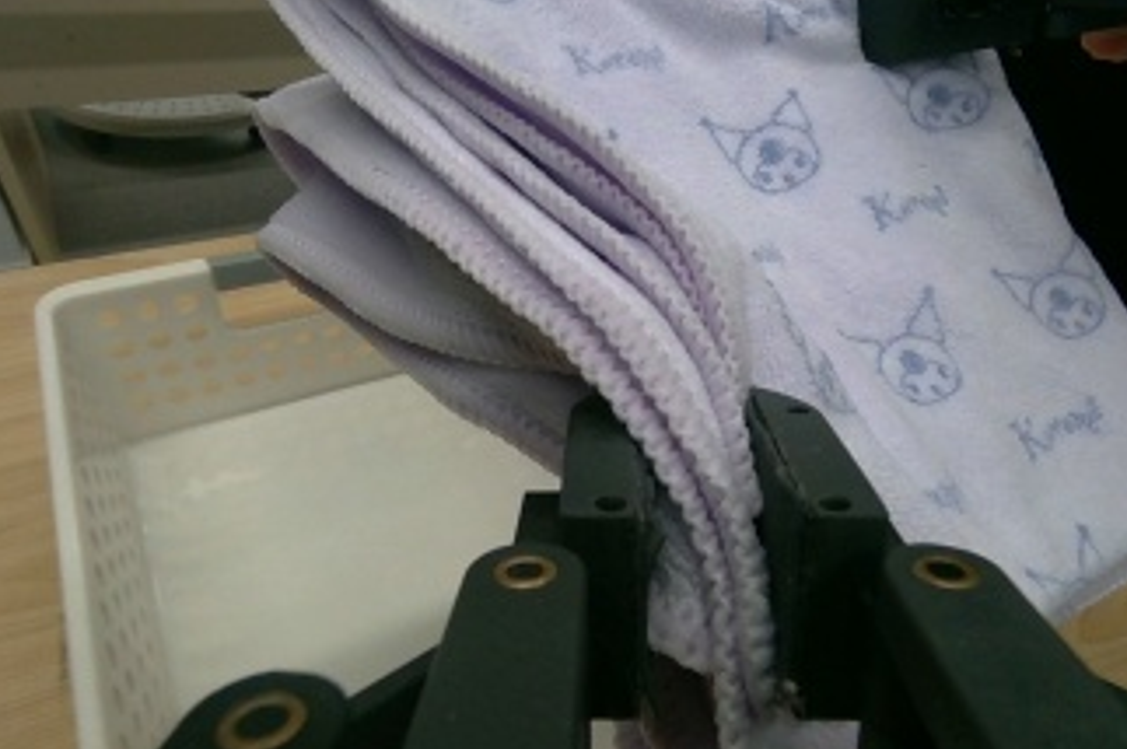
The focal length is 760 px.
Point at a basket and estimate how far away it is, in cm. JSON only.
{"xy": [260, 467], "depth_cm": 35.5}
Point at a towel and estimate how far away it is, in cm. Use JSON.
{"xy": [642, 208], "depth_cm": 11.3}
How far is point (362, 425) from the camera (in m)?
0.383
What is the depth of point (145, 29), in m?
1.175
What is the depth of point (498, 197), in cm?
9.7
